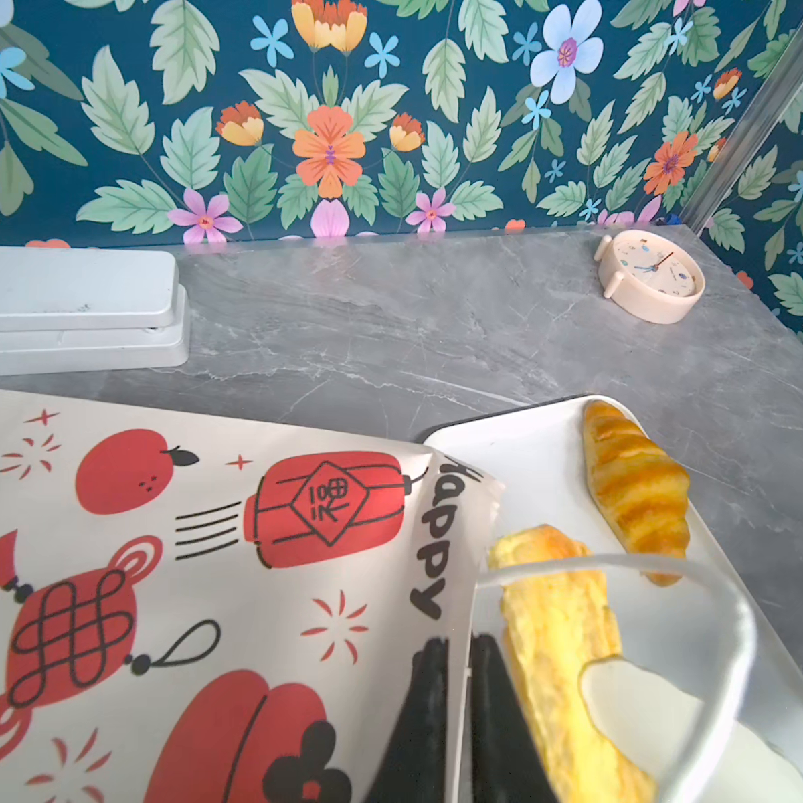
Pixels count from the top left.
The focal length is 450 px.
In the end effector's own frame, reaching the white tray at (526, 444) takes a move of 5.9 centimeters to the right, 11.5 centimeters down and 27.3 centimeters forward.
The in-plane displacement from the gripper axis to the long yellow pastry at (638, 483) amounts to 13.6 centimeters to the right and 11.4 centimeters down.
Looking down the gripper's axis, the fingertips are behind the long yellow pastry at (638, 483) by 21.7 centimeters.
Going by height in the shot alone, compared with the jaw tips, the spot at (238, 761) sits lower.
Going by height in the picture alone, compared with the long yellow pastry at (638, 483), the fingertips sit lower.
